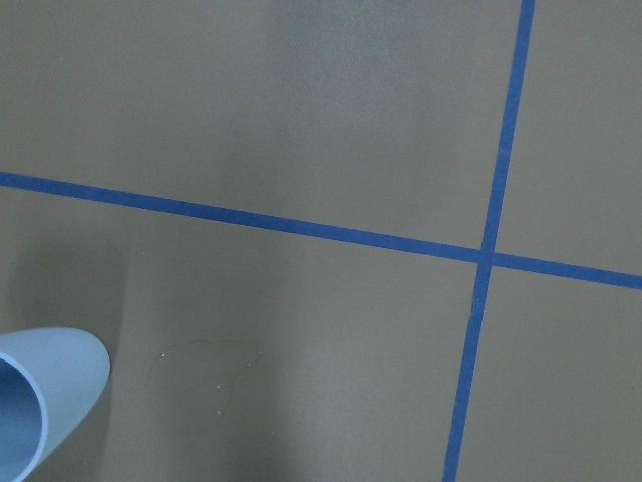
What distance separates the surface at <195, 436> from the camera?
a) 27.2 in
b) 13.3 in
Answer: b
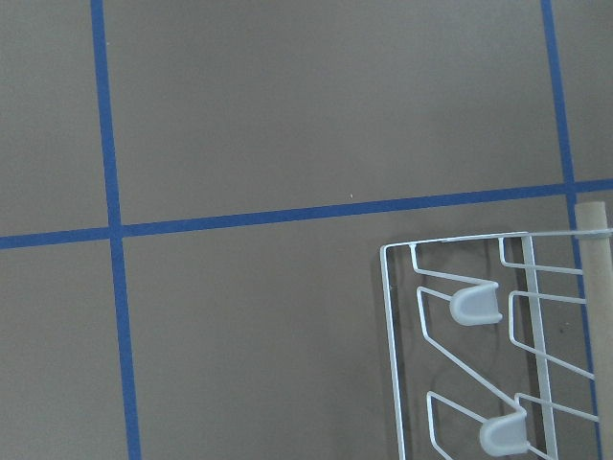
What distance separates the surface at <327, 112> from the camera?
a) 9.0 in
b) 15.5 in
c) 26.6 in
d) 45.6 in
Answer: b
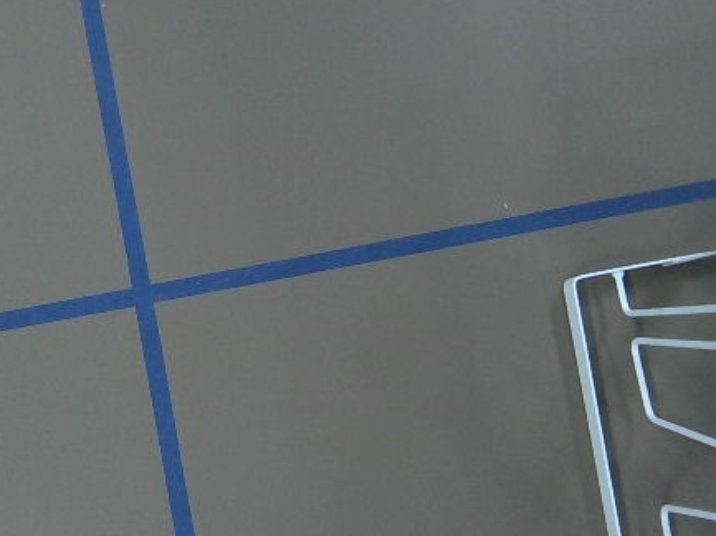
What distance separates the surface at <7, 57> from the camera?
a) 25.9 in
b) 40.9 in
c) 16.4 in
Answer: c
